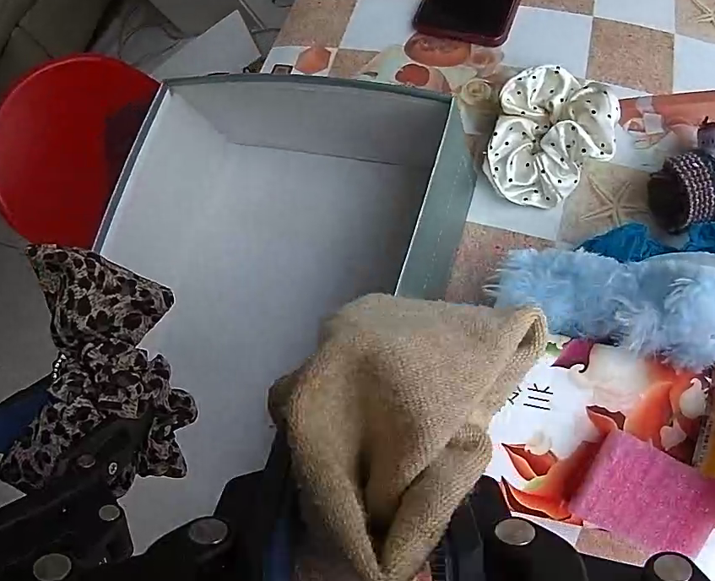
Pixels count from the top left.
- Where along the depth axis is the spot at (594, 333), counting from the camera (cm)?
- 23.6 centimeters
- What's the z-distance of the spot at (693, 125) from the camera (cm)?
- 29.2 centimeters
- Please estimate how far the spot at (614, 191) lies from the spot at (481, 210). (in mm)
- 90 millimeters
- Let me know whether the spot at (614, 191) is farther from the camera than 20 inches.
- no
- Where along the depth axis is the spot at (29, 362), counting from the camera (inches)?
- 48.0 inches
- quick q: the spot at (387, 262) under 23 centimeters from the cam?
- no
